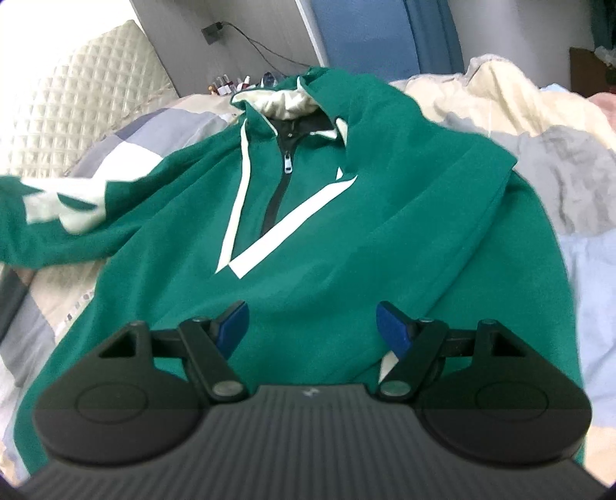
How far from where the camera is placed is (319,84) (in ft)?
1.33

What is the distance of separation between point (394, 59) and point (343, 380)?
1.12 metres

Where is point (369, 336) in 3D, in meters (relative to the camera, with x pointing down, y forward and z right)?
(0.070, 0.186, 0.041)

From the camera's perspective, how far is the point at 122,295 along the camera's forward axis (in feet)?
0.92

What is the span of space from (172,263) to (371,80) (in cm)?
33.4

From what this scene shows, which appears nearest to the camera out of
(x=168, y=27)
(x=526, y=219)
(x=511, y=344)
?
(x=511, y=344)

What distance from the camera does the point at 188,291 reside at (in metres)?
0.28

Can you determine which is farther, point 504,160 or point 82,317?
point 82,317

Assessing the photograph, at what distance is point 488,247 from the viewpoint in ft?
0.56

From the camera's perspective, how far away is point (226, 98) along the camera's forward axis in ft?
2.27

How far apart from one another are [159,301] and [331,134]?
29.7cm

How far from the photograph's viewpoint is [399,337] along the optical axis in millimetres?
105

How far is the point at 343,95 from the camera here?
0.35m

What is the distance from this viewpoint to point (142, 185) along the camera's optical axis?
373mm

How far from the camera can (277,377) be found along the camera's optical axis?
0.18 meters

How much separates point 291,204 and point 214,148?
0.688 ft

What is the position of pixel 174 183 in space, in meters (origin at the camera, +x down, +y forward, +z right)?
(-0.075, 0.377, -0.197)

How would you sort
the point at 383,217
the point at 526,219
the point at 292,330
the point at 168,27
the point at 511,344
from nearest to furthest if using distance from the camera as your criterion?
1. the point at 511,344
2. the point at 526,219
3. the point at 292,330
4. the point at 383,217
5. the point at 168,27

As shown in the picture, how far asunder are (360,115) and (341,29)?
0.90 m

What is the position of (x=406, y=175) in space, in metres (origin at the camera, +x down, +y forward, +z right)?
(-0.054, 0.245, 0.087)

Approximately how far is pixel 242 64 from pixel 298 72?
0.931ft

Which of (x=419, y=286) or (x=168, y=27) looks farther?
(x=168, y=27)

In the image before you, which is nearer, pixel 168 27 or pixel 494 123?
pixel 494 123
